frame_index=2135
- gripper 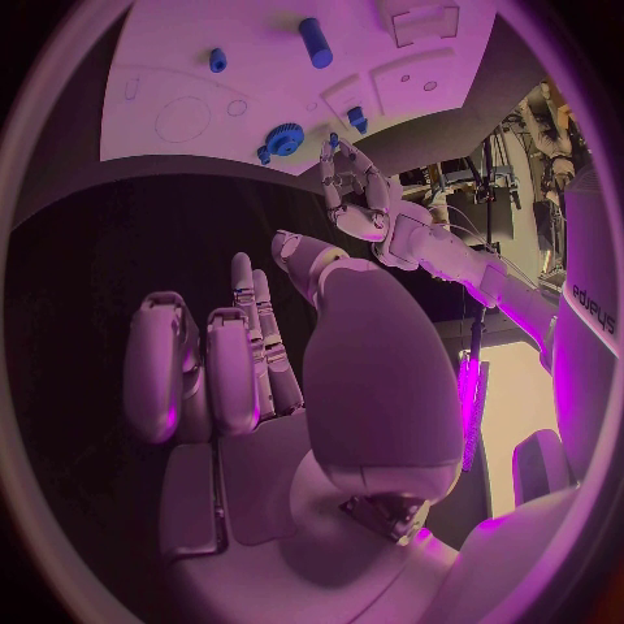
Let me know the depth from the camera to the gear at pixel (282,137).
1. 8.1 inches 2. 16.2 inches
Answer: 1.
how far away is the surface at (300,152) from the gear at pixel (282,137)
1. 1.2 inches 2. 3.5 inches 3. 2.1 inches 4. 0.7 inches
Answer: 2.
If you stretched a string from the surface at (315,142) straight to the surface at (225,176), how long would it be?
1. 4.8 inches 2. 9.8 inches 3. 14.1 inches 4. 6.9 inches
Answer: 4.
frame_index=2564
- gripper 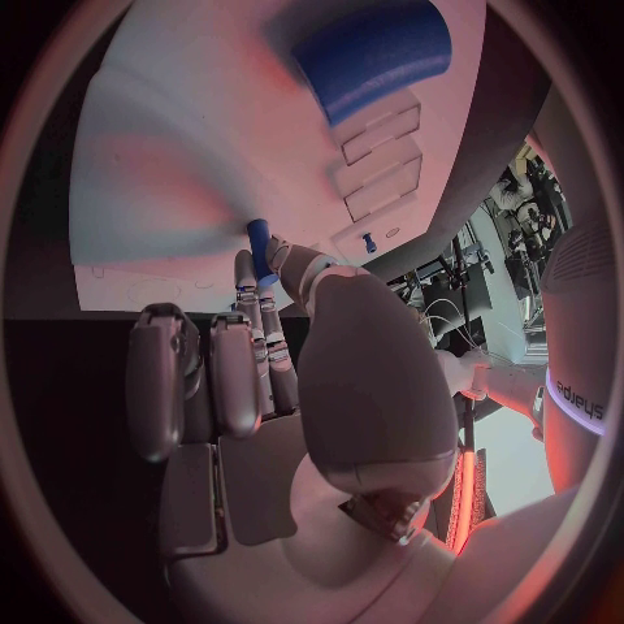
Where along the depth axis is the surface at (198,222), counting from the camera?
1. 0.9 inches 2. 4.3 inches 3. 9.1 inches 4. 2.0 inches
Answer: 2.
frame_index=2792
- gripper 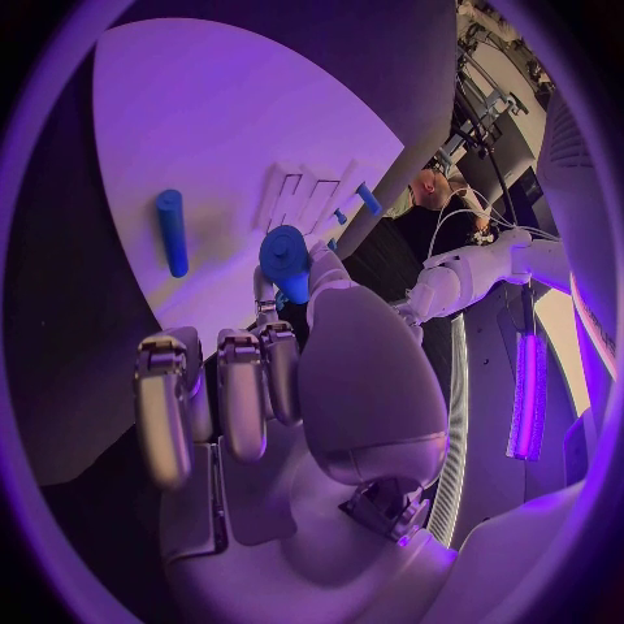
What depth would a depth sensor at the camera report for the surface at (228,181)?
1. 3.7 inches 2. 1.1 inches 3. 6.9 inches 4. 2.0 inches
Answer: 1.
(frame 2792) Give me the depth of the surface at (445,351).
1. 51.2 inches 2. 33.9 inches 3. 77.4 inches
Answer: 3.
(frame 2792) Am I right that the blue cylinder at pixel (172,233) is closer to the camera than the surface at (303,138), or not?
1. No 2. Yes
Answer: 2.
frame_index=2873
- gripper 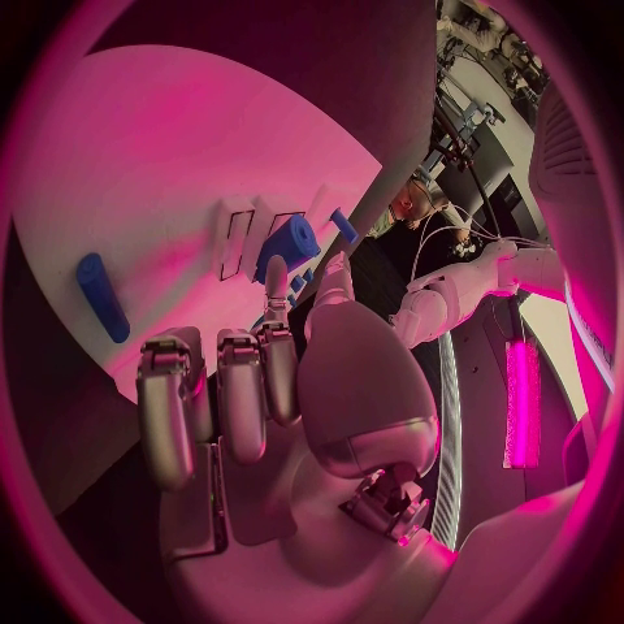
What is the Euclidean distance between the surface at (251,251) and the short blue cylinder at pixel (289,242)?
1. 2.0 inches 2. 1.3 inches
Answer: 2.
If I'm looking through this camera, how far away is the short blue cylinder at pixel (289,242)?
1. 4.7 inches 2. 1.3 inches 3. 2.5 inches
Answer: 1.
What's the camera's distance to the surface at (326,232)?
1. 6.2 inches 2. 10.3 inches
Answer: 2.
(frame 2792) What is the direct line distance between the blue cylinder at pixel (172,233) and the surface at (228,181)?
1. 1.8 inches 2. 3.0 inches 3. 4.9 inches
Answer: 1.
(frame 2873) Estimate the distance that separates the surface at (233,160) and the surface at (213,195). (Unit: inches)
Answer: 0.8 inches
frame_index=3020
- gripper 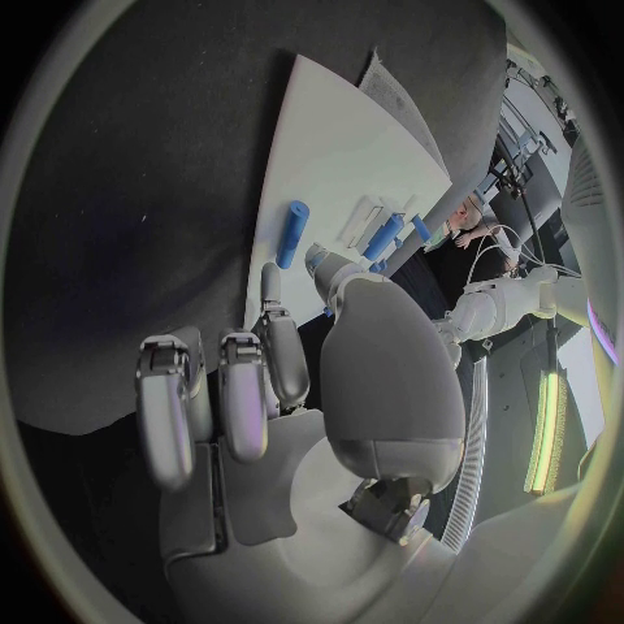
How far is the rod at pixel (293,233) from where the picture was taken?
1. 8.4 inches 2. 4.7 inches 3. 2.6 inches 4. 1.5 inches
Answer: 2.
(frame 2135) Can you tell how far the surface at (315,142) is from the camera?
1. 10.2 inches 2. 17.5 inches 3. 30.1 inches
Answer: 1.
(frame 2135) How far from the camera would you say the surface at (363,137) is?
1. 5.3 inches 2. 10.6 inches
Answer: 2.
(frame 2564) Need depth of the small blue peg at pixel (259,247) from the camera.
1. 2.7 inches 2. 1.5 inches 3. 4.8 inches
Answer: 3.
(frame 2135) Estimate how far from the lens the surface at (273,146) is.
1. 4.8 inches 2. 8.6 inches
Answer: 2.
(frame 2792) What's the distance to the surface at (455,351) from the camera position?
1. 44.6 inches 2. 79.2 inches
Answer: 2.
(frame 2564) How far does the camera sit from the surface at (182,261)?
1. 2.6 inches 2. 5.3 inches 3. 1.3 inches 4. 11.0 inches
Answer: 2.
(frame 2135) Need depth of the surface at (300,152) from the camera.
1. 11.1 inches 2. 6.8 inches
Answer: 1.
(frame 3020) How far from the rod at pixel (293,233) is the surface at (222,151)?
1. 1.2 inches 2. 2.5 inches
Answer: 2.
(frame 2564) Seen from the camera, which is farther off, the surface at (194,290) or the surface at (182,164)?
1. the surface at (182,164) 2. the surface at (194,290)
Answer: 2.
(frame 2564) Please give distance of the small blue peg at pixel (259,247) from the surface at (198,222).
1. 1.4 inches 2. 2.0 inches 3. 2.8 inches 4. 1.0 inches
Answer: 2.
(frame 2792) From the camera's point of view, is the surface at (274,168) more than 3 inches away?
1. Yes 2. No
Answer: 1.
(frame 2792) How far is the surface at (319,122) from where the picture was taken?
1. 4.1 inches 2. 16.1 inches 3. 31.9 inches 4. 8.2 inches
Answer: 1.
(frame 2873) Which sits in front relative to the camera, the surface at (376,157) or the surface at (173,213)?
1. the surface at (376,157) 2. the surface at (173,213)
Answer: 2.
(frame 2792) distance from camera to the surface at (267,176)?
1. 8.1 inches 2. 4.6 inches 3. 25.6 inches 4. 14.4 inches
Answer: 2.
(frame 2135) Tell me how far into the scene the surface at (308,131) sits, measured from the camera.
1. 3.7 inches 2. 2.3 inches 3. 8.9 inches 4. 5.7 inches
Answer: 3.
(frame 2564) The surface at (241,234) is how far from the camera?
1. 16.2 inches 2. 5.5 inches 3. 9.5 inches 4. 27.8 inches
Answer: 2.
